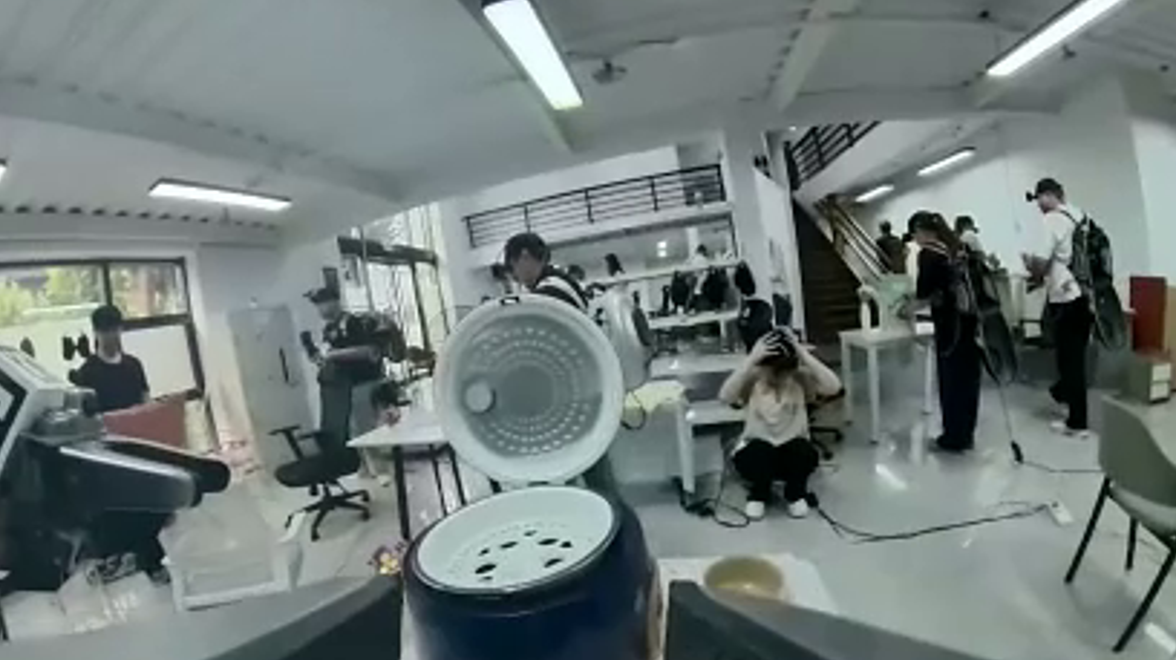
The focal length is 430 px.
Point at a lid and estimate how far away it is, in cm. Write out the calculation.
Location: (531, 393)
Endpoints: (436, 389), (621, 389)
Size in pixels = 621 − 436 = 185 px
Actual size ≈ 26.3 cm
Distance = focal length × actual size / size in pixels = 430 × 26.3 / 185 = 61.1 cm
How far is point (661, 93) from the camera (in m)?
3.146
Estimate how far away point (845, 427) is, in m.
3.041
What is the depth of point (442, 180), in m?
4.244
